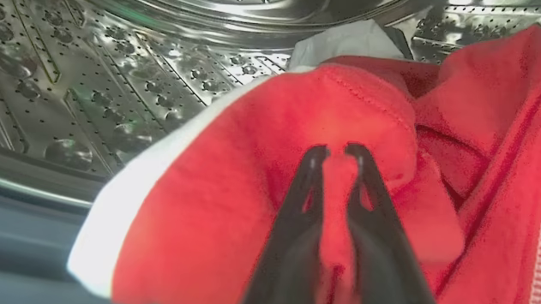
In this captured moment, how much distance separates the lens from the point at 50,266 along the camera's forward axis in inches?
7.24

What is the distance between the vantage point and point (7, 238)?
18.5 centimetres

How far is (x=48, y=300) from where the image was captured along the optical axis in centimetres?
17.4

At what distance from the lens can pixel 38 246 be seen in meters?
0.188
